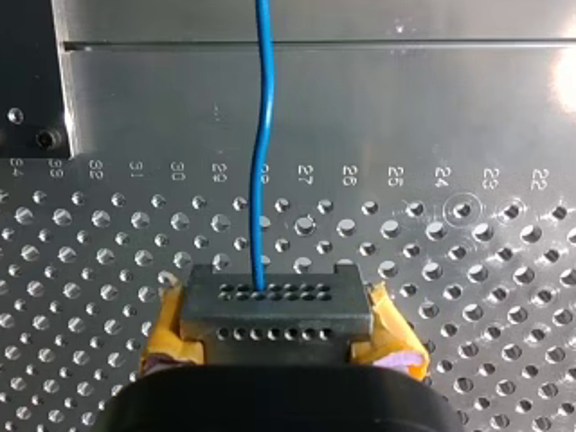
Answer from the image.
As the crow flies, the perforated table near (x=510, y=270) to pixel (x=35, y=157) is 22.6 cm.
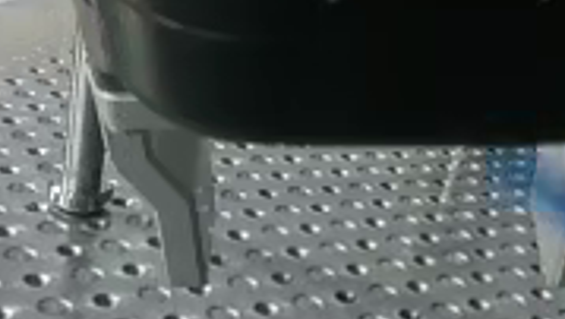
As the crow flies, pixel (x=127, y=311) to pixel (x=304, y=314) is 5.0 cm.
